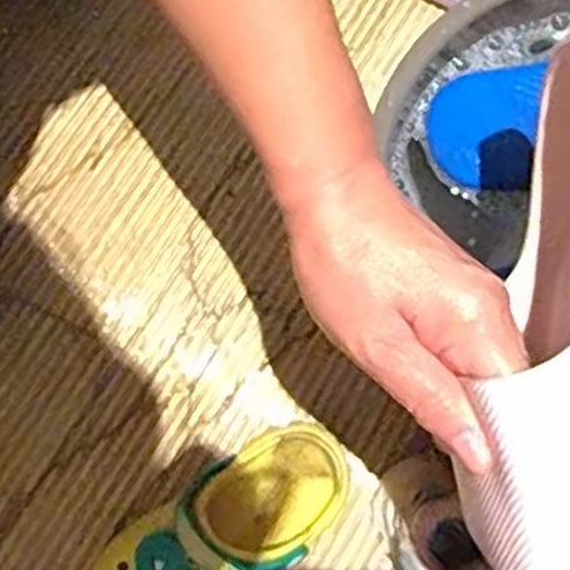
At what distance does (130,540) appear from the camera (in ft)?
1.69

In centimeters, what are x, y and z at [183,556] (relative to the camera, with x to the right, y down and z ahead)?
(-6.1, 15.9, 50.5)

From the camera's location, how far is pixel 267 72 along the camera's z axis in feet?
1.00

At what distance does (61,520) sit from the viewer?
0.55 metres

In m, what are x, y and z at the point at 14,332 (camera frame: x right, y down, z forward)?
(-0.190, 0.032, 0.574)

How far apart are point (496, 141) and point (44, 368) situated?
0.34m

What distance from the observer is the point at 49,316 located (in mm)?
577

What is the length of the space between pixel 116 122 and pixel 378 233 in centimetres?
35.0

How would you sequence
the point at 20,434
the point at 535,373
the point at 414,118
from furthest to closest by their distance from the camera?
the point at 20,434 → the point at 414,118 → the point at 535,373

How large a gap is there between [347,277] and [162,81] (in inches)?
14.07

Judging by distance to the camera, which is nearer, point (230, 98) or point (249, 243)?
point (230, 98)

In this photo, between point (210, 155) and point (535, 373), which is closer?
point (535, 373)

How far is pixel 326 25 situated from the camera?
302 mm

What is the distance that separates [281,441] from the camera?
0.54 meters

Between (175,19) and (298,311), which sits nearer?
(175,19)

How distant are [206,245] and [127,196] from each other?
69 millimetres

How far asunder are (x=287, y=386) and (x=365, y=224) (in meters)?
0.28

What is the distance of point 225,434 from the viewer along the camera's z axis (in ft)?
1.83

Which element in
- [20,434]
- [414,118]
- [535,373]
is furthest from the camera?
[20,434]

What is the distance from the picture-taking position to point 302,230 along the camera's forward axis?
314mm

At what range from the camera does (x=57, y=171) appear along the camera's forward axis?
0.59m

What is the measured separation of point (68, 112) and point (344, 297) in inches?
14.75

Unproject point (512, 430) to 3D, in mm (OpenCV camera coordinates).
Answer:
(80, 50, 293)
